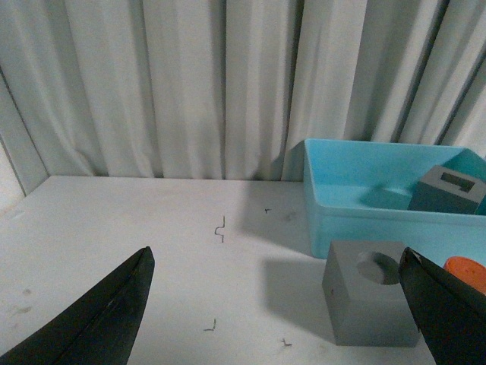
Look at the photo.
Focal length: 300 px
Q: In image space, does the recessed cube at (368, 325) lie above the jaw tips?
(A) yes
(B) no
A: B
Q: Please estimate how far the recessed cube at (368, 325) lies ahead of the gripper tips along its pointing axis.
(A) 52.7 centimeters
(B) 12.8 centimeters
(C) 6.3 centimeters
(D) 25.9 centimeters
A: B
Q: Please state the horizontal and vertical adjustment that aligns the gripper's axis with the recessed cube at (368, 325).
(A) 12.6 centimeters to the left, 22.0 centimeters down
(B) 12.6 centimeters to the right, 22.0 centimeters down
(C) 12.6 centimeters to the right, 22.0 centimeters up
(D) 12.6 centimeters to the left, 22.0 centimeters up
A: B
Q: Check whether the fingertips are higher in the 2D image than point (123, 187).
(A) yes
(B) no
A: B
